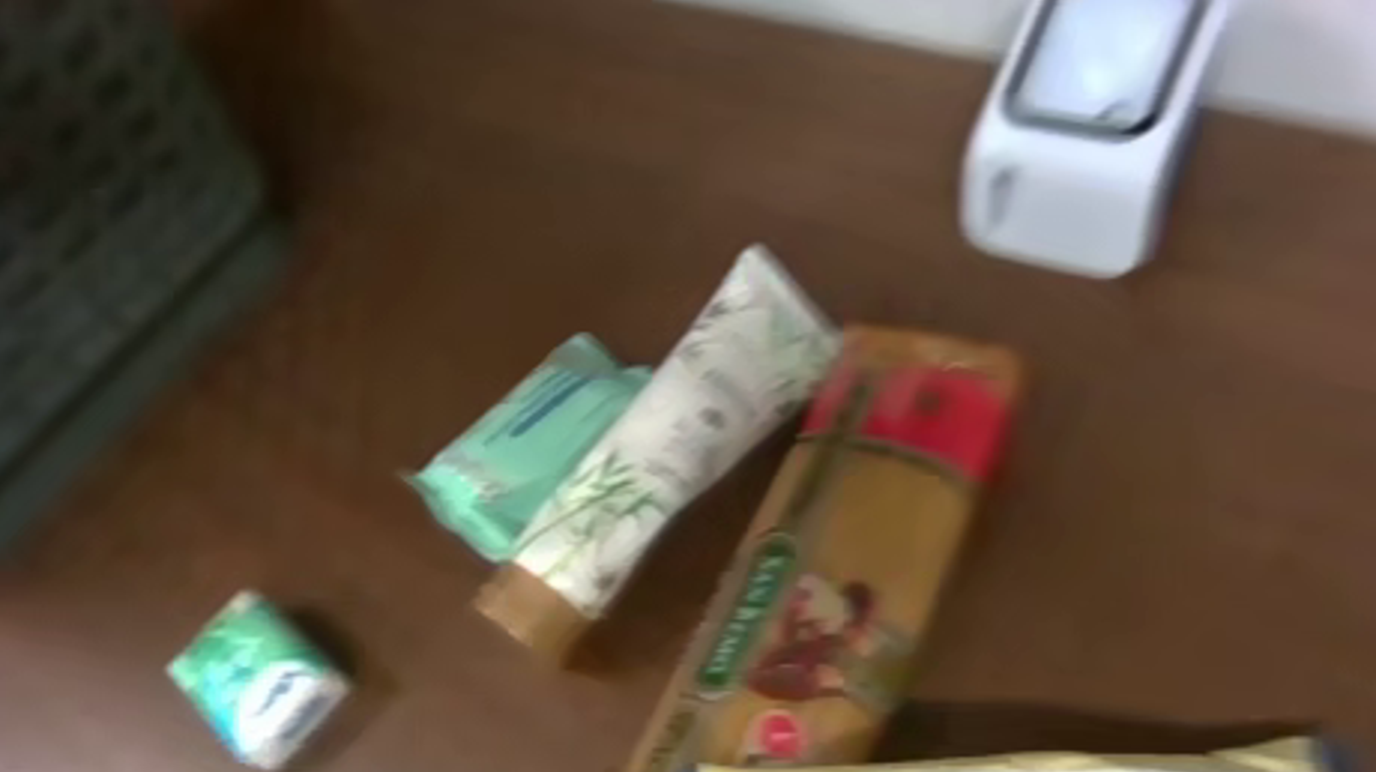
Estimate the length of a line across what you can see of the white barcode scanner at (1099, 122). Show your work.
True size: about 9.2 cm
Opposite edges: (993, 89), (1181, 148)
Apparent size = sqrt((1181 - 993)^2 + (148 - 89)^2) = 197 px
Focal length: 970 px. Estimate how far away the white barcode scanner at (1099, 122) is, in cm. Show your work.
Depth = focal length * true size / apparent size = 970 * 9.2 / 197 = 45.3 cm
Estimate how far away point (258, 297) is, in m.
0.64
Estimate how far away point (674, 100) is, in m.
0.64
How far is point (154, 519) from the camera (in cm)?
55.7
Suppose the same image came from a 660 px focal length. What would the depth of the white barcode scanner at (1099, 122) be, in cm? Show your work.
Depth = focal length * true size / apparent size = 660 * 9.2 / 197 = 30.8 cm
